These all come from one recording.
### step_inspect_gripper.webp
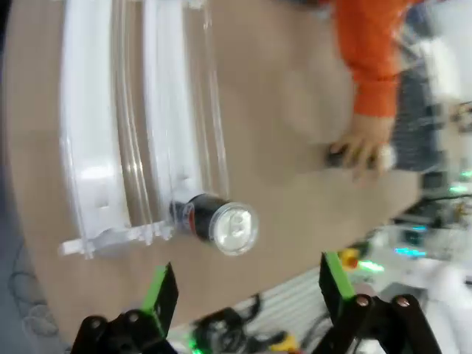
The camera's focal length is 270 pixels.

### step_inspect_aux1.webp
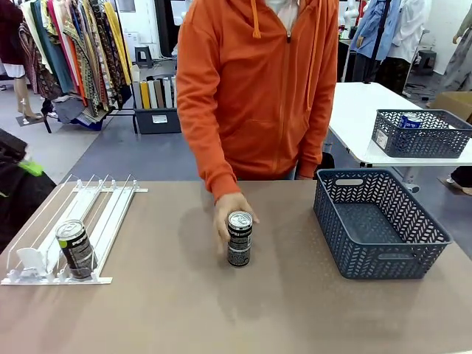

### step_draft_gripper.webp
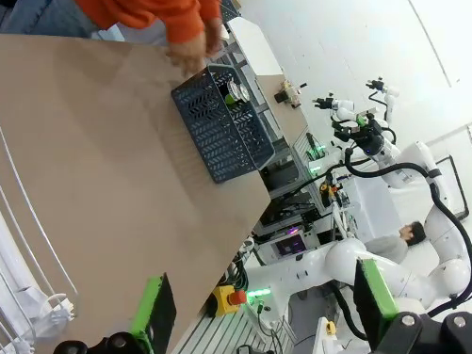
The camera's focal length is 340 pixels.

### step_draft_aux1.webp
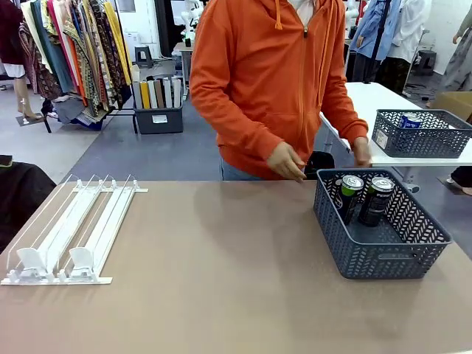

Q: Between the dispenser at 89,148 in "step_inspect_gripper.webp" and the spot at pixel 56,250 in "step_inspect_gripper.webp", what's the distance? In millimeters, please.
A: 147
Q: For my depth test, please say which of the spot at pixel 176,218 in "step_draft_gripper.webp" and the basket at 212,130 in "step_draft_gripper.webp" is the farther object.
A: basket at 212,130 in "step_draft_gripper.webp"
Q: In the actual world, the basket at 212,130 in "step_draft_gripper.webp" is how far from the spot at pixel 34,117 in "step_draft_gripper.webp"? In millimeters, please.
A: 471
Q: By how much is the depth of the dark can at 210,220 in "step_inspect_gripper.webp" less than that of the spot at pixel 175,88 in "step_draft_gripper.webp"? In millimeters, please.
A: 604
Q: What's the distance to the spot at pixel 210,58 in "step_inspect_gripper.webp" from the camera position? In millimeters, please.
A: 399
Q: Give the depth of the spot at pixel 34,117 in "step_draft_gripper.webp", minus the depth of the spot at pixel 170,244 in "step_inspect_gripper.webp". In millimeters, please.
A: 70
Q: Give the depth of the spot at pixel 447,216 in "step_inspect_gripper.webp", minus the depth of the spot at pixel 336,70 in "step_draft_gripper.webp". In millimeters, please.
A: -1868
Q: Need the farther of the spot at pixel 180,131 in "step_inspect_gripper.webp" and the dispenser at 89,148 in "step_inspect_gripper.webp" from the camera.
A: spot at pixel 180,131 in "step_inspect_gripper.webp"
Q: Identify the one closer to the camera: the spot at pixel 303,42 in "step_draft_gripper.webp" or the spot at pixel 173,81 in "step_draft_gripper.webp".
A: spot at pixel 173,81 in "step_draft_gripper.webp"
